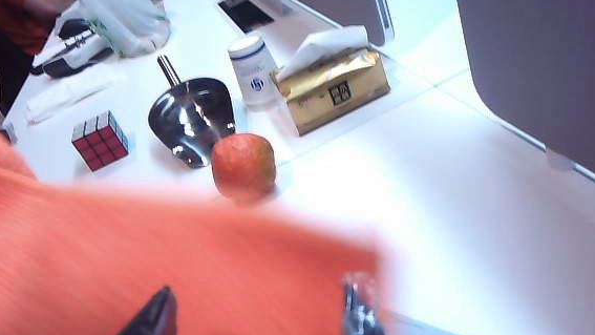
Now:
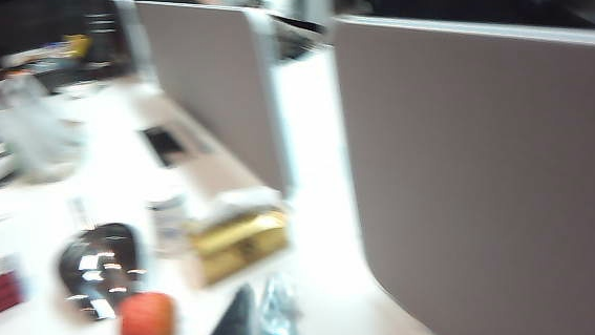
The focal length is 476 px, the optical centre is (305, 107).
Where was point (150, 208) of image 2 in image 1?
[234, 59]
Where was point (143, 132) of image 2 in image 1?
[220, 5]
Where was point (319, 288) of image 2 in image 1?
[422, 126]
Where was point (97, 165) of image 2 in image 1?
[180, 37]
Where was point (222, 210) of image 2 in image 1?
[309, 53]
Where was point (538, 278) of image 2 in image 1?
out of view
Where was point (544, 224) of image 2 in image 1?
out of view
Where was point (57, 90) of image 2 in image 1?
out of view
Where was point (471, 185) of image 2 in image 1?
out of view
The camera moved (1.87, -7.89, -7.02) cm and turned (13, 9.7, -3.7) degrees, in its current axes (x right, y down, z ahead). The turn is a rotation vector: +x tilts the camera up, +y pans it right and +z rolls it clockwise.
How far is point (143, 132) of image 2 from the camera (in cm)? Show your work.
Same point in image 1: (220, 5)
Lens distortion: small
Without the rotation = (220, 5) rotated by (-13, -9.7, 3.7) degrees = (140, 105)
Parallax in y = 105 − 132 = -27 px
Pixels from centre = 105 − 107 = -2 px
Depth = (focal length × move down − pixels from centre × move ahead) ÷ parallax = (476 × (-7.89) − (-2) × (-7.02)) ÷ (-27) = (-3755.64 − 14.04) ÷ (-27) = -3769.68 ÷ (-27) = 139.6 cm
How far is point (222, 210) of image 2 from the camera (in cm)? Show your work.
Same point in image 1: (309, 53)
Lens distortion: small
Without the rotation = (309, 53) rotated by (-13, -9.7, 3.7) degrees = (227, 159)
Parallax in y = 159 − 210 = -51 px
Pixels from centre = 159 − 107 = 52 px
Depth = (focal length × move down − pixels from centre × move ahead) ÷ parallax = (476 × (-7.89) − 52 × (-7.02)) ÷ (-51) = (-3755.64 − (-365.04)) ÷ (-51) = -3390.6 ÷ (-51) = 66.5 cm
